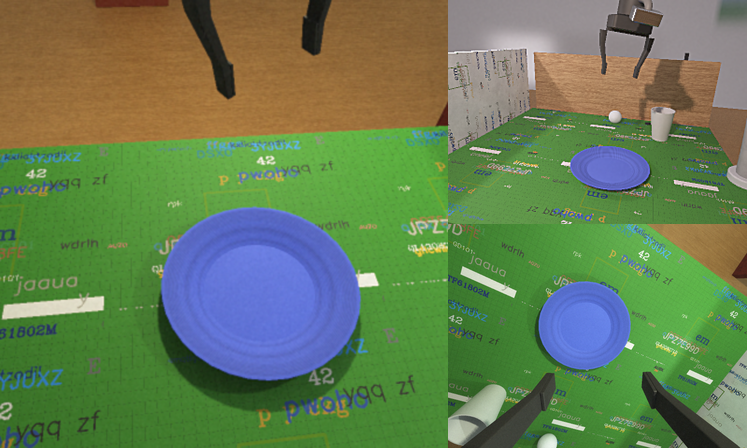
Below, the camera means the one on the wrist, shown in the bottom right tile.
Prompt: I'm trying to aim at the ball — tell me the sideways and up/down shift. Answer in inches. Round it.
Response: left by 6 / down by 13

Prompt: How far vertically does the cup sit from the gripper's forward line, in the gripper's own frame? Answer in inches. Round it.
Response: down by 6

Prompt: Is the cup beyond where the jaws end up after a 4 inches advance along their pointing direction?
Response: Yes

